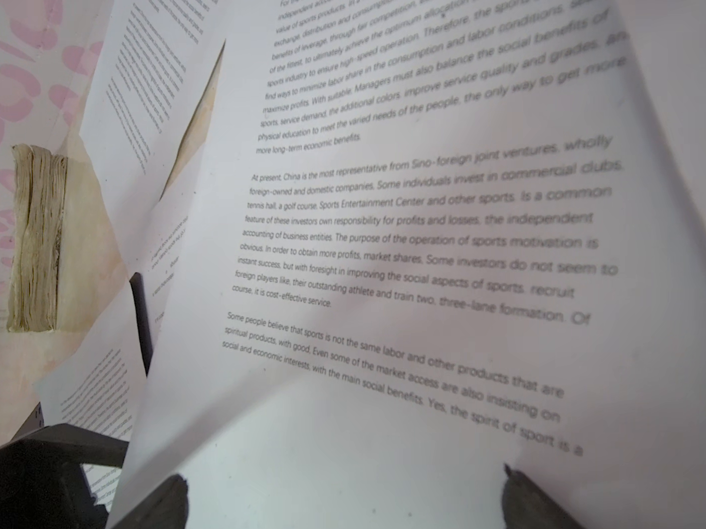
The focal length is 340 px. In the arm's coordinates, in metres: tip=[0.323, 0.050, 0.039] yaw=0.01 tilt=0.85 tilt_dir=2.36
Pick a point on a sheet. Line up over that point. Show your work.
Sheet: pixel (386, 234)
Spot straight below the gripper: (394, 462)
Gap right in the picture: about -0.002 m
Gap up in the picture: about 0.076 m
Picture right, in the arm's axes = (cos(yaw), sin(yaw)) = (cos(0.01), sin(0.01)) = (1.000, 0.010)
Picture up, in the arm's axes = (-sin(yaw), cos(yaw)) = (-0.010, 1.000)
Move = gap right * picture right + gap up * picture up = -0.002 * (1.000, 0.010) + 0.076 * (-0.010, 1.000) = (-0.003, 0.076) m
Target = tip + move = (0.323, 0.050) + (-0.003, 0.076) = (0.320, 0.126) m
Distance to move = sqrt((-0.003)^2 + 0.076^2) = 0.076 m
Lined up to begin with (within 0.02 m)? 0.076 >= 0.02, so no
